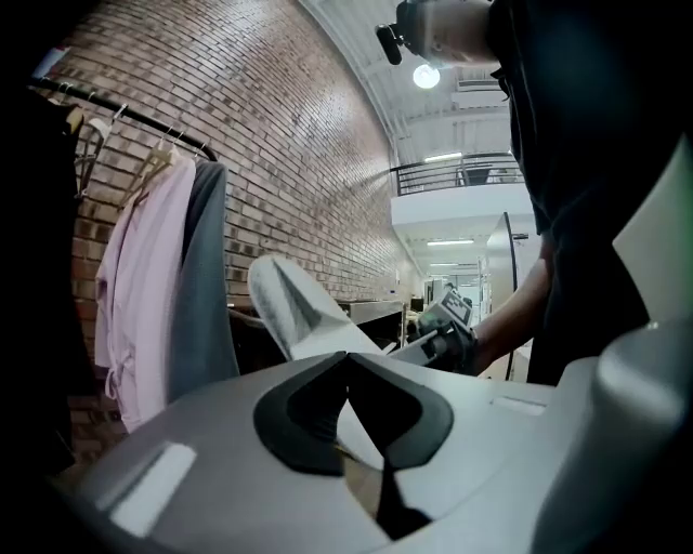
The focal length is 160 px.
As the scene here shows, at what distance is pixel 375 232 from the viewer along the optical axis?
2213mm

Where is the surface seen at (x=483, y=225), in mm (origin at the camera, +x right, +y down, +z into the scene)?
(2746, -1000, 2640)

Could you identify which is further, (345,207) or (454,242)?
(454,242)

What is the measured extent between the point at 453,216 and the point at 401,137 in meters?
3.039

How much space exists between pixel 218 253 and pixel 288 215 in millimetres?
767

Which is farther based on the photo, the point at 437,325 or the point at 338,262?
the point at 338,262

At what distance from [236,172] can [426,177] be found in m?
3.693

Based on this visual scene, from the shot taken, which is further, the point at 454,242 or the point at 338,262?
the point at 454,242

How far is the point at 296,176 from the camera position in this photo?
3.096 ft

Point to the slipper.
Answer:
[299, 310]

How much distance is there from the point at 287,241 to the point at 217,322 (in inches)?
29.59

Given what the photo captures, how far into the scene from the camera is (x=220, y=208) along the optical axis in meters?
0.219

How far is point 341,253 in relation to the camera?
1425mm

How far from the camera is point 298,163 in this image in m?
0.951

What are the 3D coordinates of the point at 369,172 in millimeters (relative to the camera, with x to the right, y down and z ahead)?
(341, -1502, 2143)

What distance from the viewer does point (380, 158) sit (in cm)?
270.0

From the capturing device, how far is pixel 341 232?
1432 mm

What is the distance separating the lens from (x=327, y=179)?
1245 millimetres
